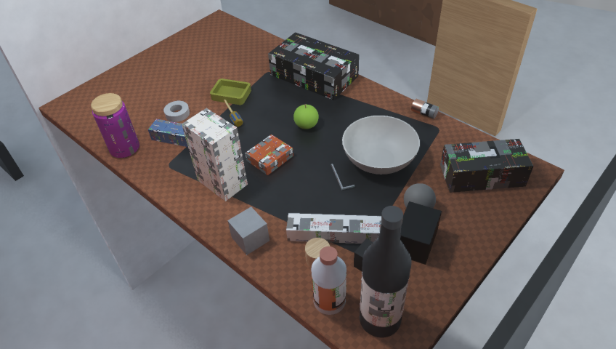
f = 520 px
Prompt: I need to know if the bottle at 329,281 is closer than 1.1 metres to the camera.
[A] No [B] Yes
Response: [B]

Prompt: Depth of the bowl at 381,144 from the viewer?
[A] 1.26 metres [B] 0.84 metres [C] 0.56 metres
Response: [A]

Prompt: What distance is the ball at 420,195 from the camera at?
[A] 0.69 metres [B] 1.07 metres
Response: [B]

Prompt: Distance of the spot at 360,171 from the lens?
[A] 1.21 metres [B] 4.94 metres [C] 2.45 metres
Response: [A]

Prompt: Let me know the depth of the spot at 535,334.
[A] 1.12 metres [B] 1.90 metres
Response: [B]

